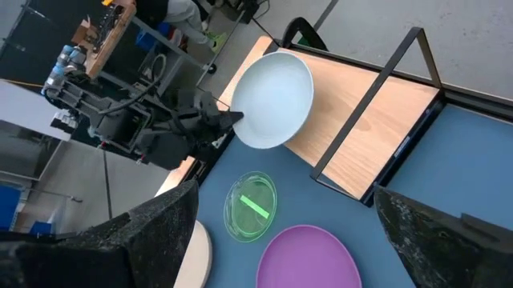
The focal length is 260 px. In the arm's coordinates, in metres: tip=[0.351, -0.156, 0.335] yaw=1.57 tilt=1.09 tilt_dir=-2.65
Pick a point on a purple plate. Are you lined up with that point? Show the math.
Purple plate: pixel (307, 260)
Going straight down, the gripper lands at: (446, 262)
Gap right in the image ~ -0.197 m
Gap up in the image ~ 0.020 m
Image right, in the arm's axes = (cos(yaw), sin(yaw)) = (cos(1.57), sin(1.57)) = (0.001, 1.000)
Image up, in the arm's axes = (-sin(yaw), cos(yaw)) = (-1.000, 0.001)
Move = gap right * image right + gap up * image up = -0.197 * (0.001, 1.000) + 0.020 * (-1.000, 0.001) = (-0.020, -0.197) m
New position = tip + move = (0.351, -0.156) + (-0.020, -0.197) = (0.331, -0.353) m
Distance to move = sqrt((-0.020)**2 + (-0.197)**2) = 0.198 m
Lined up (within 0.02 m)? 0.198 >= 0.02, so no
